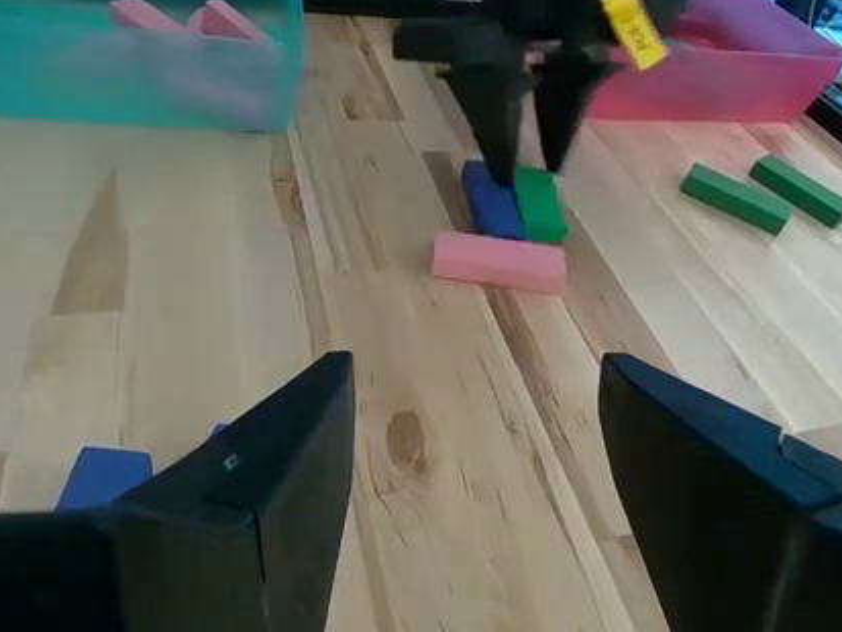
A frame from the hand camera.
In a mirrored copy of this image, which would be further right, the pink block near <488, 261> or the green block near <751, 204>?
1: the pink block
2: the green block
1
If the photo were rotated 180 degrees, which side of the pink block near <488, 261> would the green block near <751, 204> be on, right or left?
1: left
2: right
1
